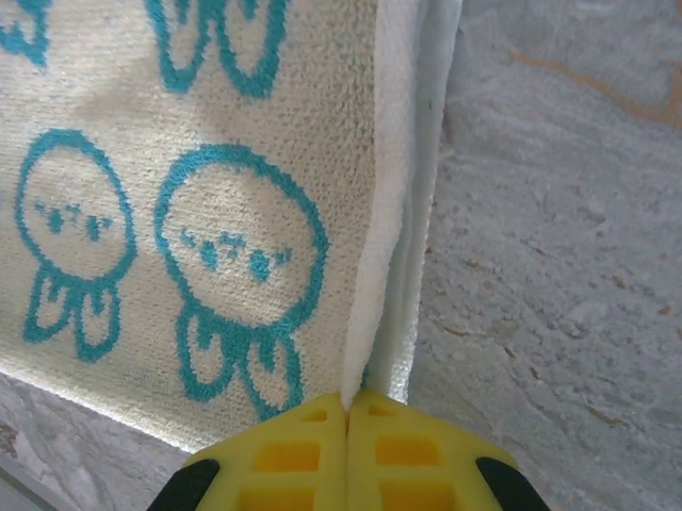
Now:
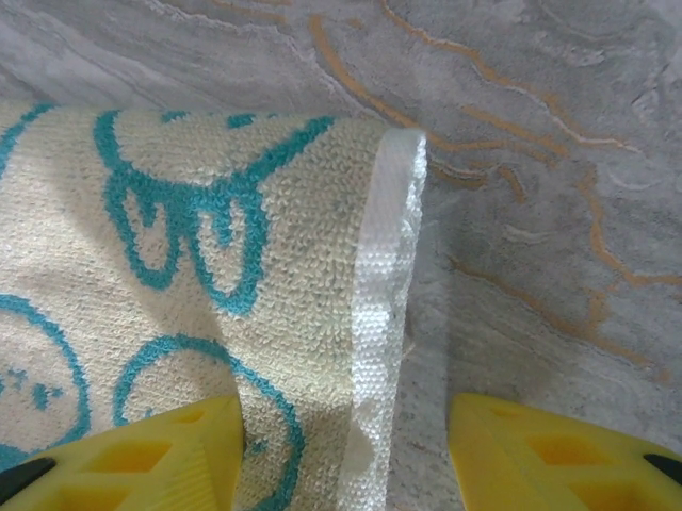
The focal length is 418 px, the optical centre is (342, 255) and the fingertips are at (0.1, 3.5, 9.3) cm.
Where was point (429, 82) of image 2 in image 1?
out of view
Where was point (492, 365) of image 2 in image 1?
[554, 166]
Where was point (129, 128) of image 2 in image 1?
out of view
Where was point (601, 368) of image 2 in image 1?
[679, 156]
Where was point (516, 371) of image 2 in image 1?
[580, 169]
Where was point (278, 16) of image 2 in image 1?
out of view
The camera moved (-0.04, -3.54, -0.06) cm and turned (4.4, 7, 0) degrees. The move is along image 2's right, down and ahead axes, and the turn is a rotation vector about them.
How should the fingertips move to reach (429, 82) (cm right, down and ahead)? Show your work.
Match in image 1: out of view, so can't triangulate
Depth by eye ≈ 8.7 cm
Right of the camera = (x − centre x) × depth ÷ focal length = (429 − 342) × 8.7 ÷ 418 = 1.8 cm
Down from the camera = (y − centre y) × depth ÷ focal length = (82 − 255) × 8.7 ÷ 418 = -3.6 cm
From the fingertips = (right, down, depth) − fingertips = (1.8, -3.6, 8.7) − (0.1, 3.5, 9.3) = (1.7, -7.1, -0.6) cm
Between the fingers? no
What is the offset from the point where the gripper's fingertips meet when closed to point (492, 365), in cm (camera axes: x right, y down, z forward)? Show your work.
Match in image 1: (554, 166)
Lens distortion: small
With the camera's turn undone = (554, 166) rotated by (-4.4, -7, 0) degrees = (491, 203)
Shift in y = 203 − 365 = -162 px
Pixels from centre = 203 − 255 = -52 px
Depth = (focal length × move down − pixels from centre × move ahead) ÷ shift = (418 × (-3.54) − (-52) × (-0.06)) ÷ (-162) = (-1479.72 − 3.12) ÷ (-162) = -1482.84 ÷ (-162) = 9.2 cm
Right of the camera = (x − centre x) × depth ÷ focal length = (492 − 342) × 9.2 ÷ 418 = 3.3 cm
Down from the camera = (y − centre y) × depth ÷ focal length = (365 − 255) × 9.2 ÷ 418 = 2.4 cm
From the fingertips = (right, down, depth) − fingertips = (3.3, 2.4, 9.2) − (0.1, 3.5, 9.3) = (3.2, -1.1, -0.1) cm
Between the fingers? maybe
